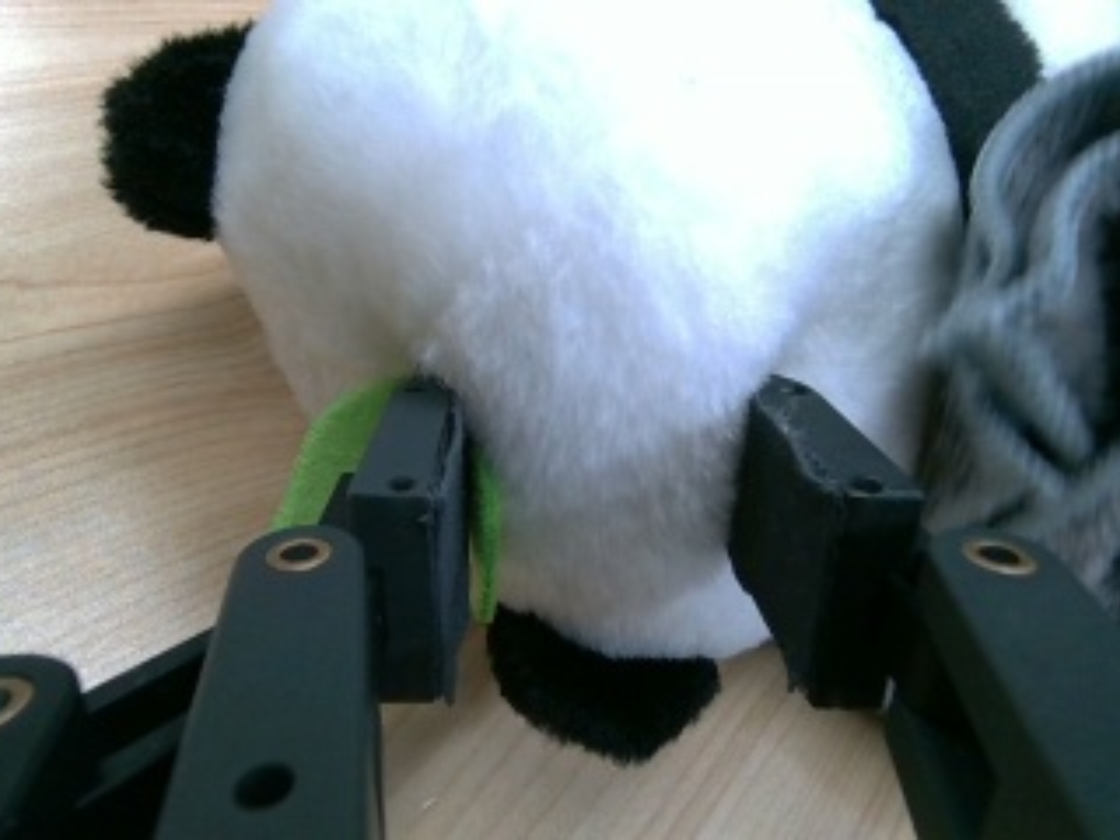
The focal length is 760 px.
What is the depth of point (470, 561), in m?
0.10
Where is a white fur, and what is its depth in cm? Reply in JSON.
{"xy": [596, 204], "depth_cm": 8.4}
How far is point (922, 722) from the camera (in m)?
0.07
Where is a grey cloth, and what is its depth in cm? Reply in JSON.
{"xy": [1097, 341], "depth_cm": 11.2}
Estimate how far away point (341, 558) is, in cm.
7.0
